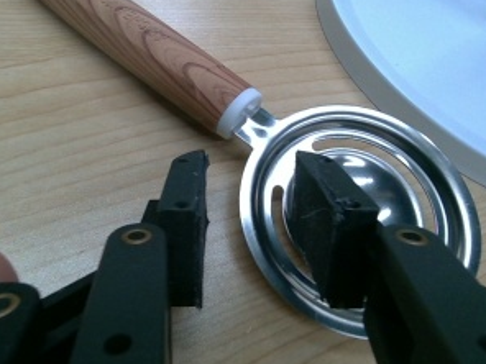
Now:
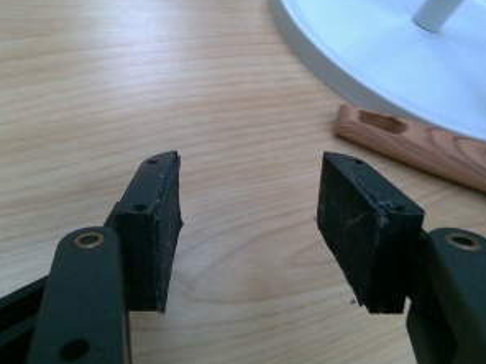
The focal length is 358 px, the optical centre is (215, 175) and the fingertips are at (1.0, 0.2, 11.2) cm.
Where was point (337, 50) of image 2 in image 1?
[404, 76]
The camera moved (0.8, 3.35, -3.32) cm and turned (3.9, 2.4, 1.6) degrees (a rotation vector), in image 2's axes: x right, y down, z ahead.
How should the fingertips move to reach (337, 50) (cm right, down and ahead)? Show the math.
Same point in image 1: (404, 76)
Lens distortion: small
Without the rotation = (404, 76) rotated by (-3.9, -2.4, -1.6) degrees = (380, 99)
Shift in y = 99 - 50 = 49 px
Pixels from centre = 99 - 175 = -76 px
Depth = (focal length * move down - pixels from centre * move ahead) / shift = (358 * 3.35 - (-76) * (-3.32)) / 49 = (1199.3 - 252.32) / 49 = 946.98 / 49 = 19.3 cm
Right of the camera = (x - centre x) * depth / focal length = (337 - 215) * 19.3 / 358 = 6.6 cm
Down from the camera = (y - centre y) * depth / focal length = (50 - 175) * 19.3 / 358 = -6.7 cm
Offset = (right, down, depth) - fingertips = (6.6, -6.7, 19.3) - (1.0, 0.2, 11.2) = (5.6, -6.9, 8.1) cm
Between the fingers? no
